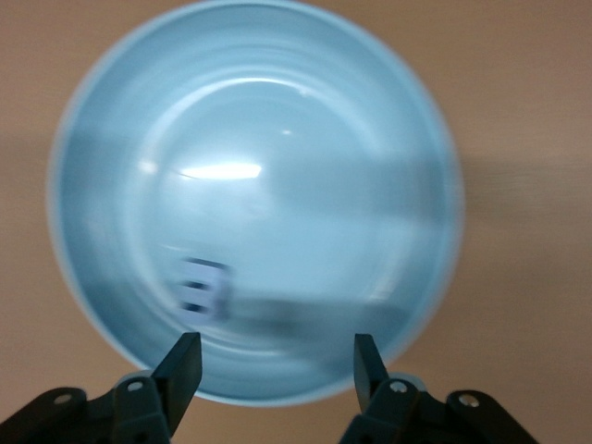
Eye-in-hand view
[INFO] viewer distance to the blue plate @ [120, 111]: 18.0 centimeters
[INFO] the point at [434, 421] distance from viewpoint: 10.3 centimeters
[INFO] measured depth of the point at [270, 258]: 19.7 centimeters
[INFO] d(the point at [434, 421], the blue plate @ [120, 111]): 18.9 centimeters
